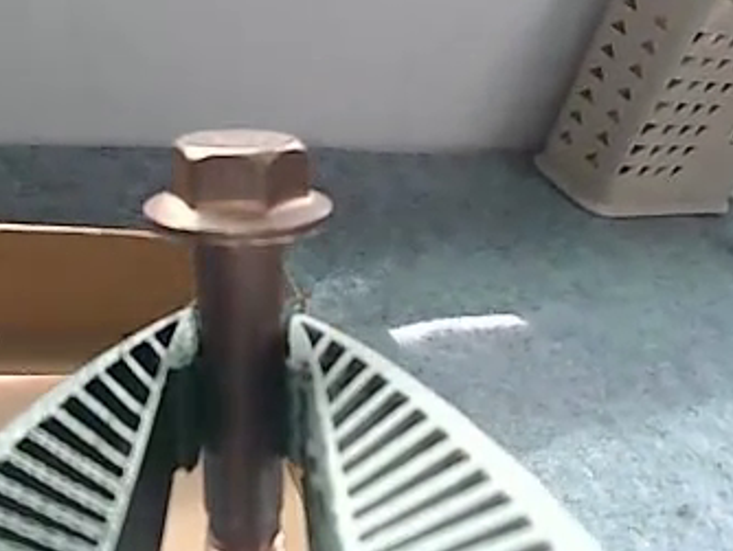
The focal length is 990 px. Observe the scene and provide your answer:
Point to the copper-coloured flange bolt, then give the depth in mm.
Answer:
[235,282], 111 mm

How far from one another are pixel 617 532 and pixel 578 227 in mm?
252

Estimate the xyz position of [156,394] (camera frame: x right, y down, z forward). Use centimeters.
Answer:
(-2.4, 1.3, 11.2)

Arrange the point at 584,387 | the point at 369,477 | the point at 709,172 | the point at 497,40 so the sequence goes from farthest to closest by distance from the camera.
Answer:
the point at 709,172
the point at 497,40
the point at 584,387
the point at 369,477

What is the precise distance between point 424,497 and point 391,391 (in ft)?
0.053

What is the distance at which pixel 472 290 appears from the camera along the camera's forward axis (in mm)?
525

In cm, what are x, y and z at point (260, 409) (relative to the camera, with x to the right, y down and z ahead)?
(-1.3, 1.6, 11.8)

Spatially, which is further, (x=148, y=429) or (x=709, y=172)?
(x=709, y=172)

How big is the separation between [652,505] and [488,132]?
0.291 m

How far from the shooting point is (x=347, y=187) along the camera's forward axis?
566mm

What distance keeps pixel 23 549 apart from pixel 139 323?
31.1cm

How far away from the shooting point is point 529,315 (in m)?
0.526

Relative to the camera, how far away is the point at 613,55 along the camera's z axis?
0.619 metres

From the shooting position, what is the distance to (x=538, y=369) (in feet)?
1.608

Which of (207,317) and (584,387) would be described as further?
(584,387)

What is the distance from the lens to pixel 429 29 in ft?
1.868

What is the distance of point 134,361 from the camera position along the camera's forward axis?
11.8 centimetres

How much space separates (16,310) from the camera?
367 mm
